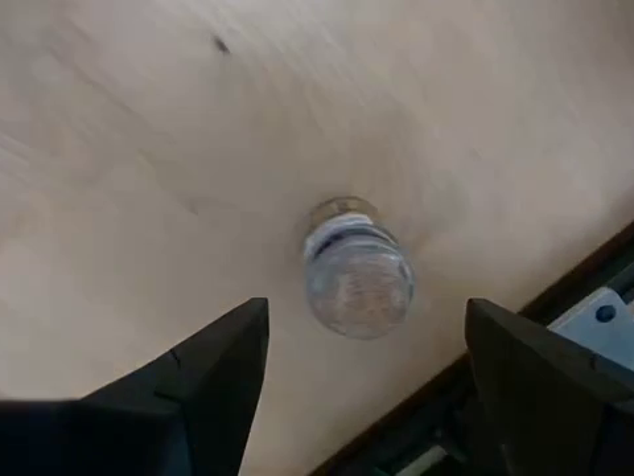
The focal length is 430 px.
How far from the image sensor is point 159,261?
0.195 metres

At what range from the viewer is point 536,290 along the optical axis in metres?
0.215

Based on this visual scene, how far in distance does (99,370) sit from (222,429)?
17.4cm

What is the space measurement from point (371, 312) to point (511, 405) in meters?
0.066

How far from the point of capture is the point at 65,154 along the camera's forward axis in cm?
17.5

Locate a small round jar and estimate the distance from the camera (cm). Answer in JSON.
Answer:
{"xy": [357, 270], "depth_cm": 14.5}

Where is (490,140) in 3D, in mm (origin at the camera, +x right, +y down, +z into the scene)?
(77, -43, 186)

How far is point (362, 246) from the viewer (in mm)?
148

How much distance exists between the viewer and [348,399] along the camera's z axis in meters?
0.232

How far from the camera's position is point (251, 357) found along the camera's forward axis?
86 mm

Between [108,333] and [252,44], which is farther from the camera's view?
[108,333]

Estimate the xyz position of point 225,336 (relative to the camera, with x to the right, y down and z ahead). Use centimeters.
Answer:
(-1.7, 1.8, 8.0)

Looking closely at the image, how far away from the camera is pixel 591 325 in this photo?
19.7 centimetres

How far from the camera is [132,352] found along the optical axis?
0.212 meters

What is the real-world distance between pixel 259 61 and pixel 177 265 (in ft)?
0.315

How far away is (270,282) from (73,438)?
6.56 inches

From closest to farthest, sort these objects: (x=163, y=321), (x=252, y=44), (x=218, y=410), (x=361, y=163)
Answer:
(x=218, y=410) → (x=252, y=44) → (x=361, y=163) → (x=163, y=321)

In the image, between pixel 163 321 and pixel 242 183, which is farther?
pixel 163 321
